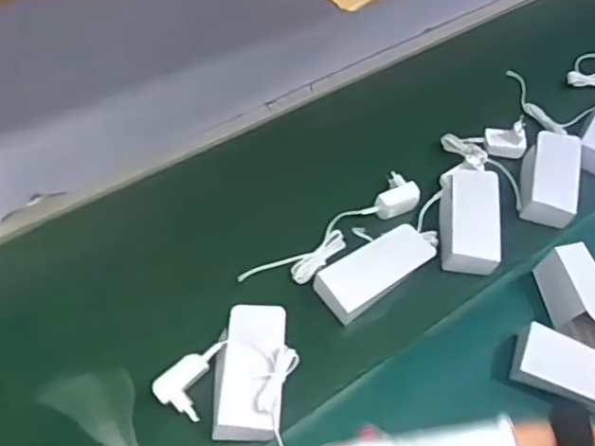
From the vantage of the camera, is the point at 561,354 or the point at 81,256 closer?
the point at 561,354

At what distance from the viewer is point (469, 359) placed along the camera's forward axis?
709 mm

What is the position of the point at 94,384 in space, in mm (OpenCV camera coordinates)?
(-133, 106, 406)

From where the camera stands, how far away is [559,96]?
980 millimetres

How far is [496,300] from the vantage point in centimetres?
76.2

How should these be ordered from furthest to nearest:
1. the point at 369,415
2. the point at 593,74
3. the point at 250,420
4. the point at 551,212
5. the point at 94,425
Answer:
the point at 593,74
the point at 551,212
the point at 369,415
the point at 250,420
the point at 94,425

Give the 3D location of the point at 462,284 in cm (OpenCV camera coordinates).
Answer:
(21.3, 8.0, 77.0)

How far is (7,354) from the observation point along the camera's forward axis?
0.726 m

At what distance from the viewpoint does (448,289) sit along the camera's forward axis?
0.760 metres

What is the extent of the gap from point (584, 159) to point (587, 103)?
0.129 metres

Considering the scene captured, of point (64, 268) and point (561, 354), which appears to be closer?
point (561, 354)

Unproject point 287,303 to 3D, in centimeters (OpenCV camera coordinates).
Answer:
(-1.2, 10.3, 77.3)

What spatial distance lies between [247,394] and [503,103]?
2.160ft

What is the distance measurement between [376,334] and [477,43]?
58.7 cm

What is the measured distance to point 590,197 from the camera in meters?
0.889

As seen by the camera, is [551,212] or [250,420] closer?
[250,420]

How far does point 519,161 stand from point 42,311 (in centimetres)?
68.9

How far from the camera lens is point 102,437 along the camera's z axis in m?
0.418

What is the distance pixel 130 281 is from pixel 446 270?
0.415 metres

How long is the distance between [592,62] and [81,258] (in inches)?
35.70

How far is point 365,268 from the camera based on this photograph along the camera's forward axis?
74.9cm

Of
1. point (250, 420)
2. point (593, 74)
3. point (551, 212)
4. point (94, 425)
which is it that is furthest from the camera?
point (593, 74)

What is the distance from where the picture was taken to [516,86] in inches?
40.06
